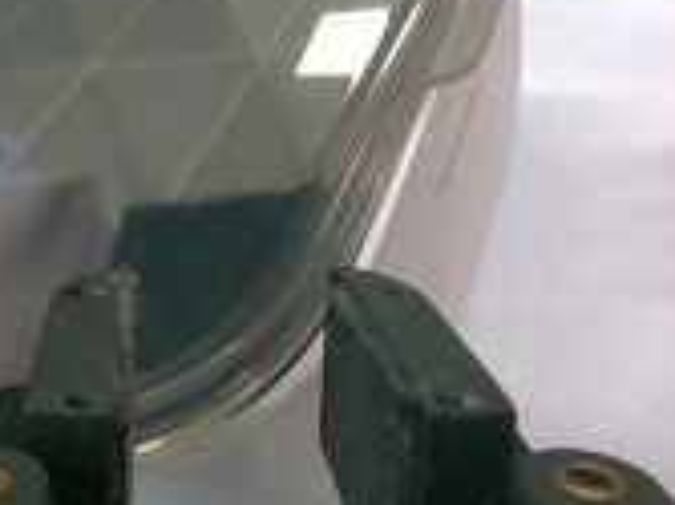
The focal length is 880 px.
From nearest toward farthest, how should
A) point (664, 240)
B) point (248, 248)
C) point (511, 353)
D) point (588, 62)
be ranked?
point (248, 248) < point (511, 353) < point (664, 240) < point (588, 62)

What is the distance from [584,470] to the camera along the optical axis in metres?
0.078

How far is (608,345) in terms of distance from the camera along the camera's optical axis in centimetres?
22.1

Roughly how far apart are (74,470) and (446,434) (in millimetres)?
32

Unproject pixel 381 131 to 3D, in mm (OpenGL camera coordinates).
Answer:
(7, 21, -163)

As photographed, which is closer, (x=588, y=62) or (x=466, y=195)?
(x=466, y=195)

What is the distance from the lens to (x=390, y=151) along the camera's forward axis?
0.160 m

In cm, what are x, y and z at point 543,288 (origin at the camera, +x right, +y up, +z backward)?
(5.1, -1.0, -24.0)

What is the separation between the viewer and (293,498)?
5.43 inches

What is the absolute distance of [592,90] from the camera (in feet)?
1.012

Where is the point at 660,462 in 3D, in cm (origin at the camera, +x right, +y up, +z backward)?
(6.5, -4.3, -19.4)

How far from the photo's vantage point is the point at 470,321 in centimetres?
23.5

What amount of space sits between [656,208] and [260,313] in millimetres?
172

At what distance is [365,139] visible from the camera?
6.32 inches

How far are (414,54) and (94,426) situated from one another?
0.127 m

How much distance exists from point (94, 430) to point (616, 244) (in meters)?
0.199

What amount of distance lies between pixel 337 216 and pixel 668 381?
0.345ft

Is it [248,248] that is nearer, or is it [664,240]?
[248,248]

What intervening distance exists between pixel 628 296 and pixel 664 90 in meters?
0.095

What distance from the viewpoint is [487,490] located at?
0.258ft

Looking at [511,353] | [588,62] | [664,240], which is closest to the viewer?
[511,353]

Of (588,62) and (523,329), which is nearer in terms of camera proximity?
(523,329)

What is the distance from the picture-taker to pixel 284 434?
0.406 ft
